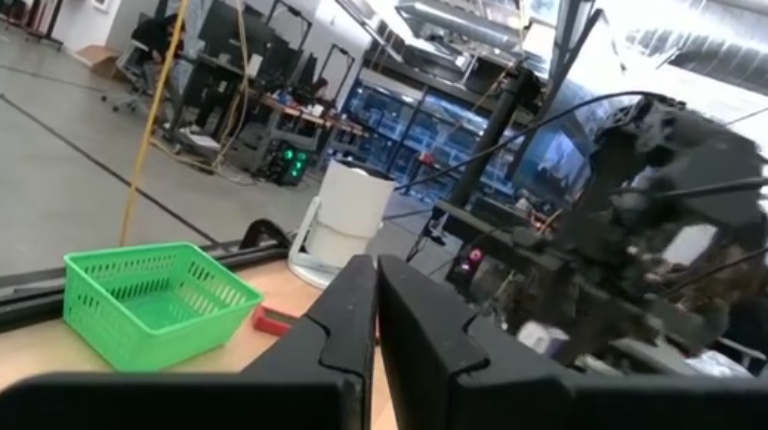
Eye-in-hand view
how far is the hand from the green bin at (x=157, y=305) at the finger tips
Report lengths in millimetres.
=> 414 millimetres
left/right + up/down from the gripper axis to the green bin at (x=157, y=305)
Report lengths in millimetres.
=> 179 millimetres to the left and 215 millimetres down
